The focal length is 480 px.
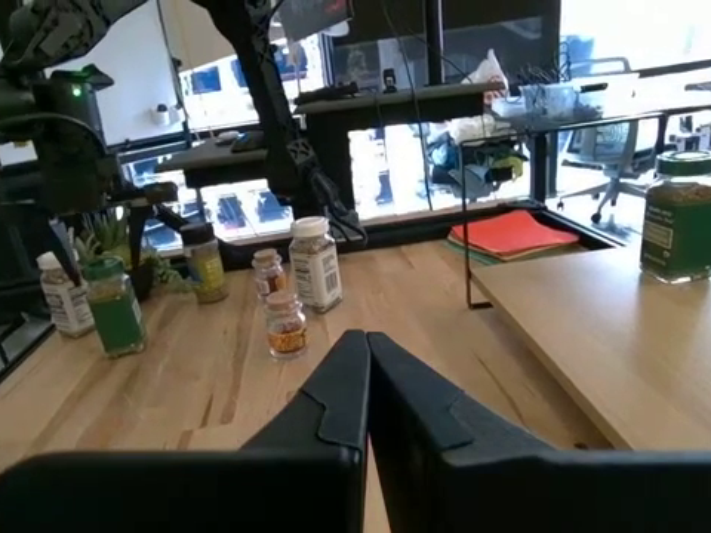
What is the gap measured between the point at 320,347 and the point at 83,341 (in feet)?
1.024

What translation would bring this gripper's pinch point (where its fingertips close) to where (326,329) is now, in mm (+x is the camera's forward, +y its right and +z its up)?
(422, -36, -50)

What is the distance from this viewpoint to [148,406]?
0.427m

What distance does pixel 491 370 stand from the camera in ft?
1.397

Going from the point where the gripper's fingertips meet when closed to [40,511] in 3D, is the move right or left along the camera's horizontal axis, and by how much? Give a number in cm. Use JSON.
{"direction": "left", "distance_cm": 2.7}

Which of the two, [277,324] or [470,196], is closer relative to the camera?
[277,324]

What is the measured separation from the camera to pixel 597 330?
0.384 metres

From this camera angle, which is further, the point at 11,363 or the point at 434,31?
the point at 434,31

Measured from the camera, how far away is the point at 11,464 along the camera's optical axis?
368 mm

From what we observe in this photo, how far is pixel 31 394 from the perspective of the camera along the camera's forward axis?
0.466 m

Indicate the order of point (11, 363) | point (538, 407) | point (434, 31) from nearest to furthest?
point (538, 407) < point (11, 363) < point (434, 31)

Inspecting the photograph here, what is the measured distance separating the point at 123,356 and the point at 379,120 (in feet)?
1.714

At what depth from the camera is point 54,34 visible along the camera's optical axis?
0.417 m

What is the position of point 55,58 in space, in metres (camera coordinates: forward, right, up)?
(0.419, -0.274, 0.190)

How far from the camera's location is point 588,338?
374 mm

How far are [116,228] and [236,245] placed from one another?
0.187 metres

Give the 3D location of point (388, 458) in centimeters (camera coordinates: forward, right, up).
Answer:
(8.3, 0.6, -3.3)

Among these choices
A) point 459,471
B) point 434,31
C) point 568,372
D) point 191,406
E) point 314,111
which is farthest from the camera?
point 434,31

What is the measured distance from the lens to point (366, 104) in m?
0.775

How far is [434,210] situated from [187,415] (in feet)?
1.828

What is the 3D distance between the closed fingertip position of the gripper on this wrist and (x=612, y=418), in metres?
0.243

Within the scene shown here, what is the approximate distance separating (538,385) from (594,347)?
0.059 m

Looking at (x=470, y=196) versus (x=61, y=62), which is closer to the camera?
(x=61, y=62)

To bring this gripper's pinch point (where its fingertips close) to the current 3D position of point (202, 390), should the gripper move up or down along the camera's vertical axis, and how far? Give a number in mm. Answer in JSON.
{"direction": "down", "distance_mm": 97}

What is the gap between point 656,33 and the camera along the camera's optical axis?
8.545 ft

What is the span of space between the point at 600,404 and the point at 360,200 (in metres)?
0.622

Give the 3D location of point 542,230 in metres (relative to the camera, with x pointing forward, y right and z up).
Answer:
(0.714, 0.269, 0.052)
